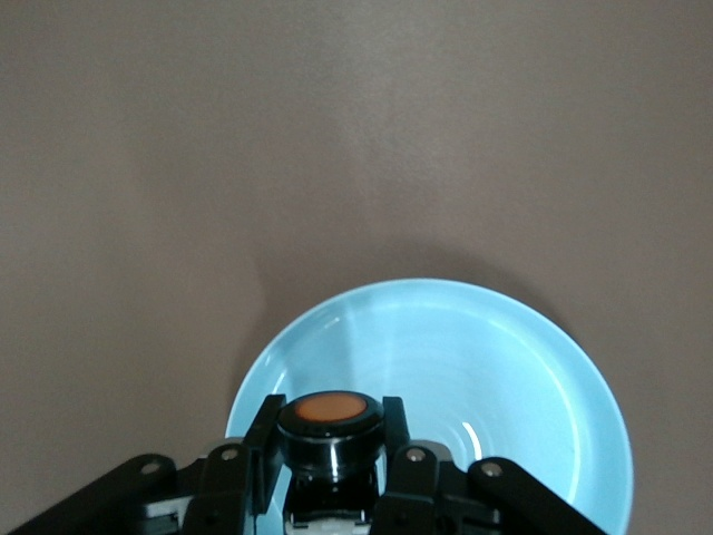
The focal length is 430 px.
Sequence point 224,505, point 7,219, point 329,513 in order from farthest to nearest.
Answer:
1. point 7,219
2. point 329,513
3. point 224,505

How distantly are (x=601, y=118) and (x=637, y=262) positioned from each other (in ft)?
0.223

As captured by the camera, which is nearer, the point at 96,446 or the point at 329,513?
the point at 329,513

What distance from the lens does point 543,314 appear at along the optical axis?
205 mm

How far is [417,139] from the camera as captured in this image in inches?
7.87

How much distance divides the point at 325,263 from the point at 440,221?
5.8cm

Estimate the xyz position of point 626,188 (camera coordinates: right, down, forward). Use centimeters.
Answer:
(12.2, -3.8, 19.6)

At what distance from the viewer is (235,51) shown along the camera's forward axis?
20.1 cm

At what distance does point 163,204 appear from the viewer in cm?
21.1

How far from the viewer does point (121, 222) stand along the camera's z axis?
21.4 centimetres

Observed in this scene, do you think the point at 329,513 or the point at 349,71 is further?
the point at 349,71

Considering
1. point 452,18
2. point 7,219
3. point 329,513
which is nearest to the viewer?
point 329,513

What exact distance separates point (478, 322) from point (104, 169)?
196mm

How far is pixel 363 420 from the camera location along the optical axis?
0.133 metres

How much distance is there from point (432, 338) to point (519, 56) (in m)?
0.134

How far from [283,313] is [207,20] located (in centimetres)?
14.3

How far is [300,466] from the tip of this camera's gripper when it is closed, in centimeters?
3.7

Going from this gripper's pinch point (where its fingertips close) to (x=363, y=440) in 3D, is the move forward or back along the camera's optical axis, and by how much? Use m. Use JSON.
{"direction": "back", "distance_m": 0.035}

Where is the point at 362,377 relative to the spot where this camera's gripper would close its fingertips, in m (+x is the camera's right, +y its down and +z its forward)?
(0.012, -0.011, 0.045)

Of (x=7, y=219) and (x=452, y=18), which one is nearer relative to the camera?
(x=452, y=18)

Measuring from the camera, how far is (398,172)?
20.2 cm

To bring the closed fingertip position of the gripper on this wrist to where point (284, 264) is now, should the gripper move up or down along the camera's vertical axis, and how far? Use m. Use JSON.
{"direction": "up", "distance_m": 0.066}

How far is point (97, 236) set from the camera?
21.5 cm

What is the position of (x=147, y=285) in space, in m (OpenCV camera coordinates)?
(-0.107, 0.007, 0.216)

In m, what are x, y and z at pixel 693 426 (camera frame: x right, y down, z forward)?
(0.159, 0.074, 0.205)

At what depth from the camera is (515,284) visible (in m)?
0.204

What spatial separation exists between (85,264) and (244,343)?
91 millimetres
